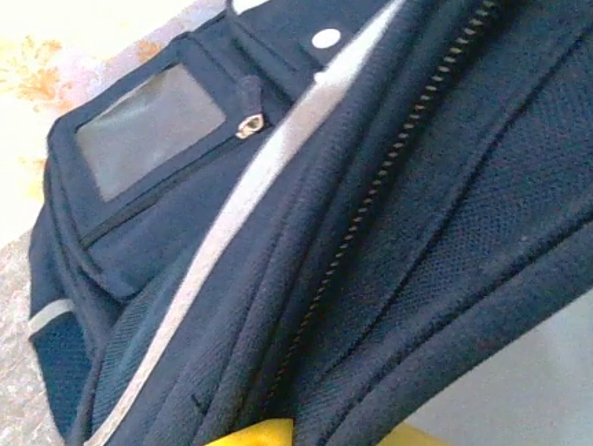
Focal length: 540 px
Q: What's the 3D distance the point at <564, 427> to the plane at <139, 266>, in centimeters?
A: can't see any plane
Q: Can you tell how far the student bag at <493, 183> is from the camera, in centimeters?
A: 6.7
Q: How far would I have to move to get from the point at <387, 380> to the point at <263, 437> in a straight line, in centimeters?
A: 2.6
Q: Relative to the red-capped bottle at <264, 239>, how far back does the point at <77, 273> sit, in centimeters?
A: red-capped bottle not visible
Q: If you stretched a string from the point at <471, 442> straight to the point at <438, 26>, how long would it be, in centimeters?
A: 20.2
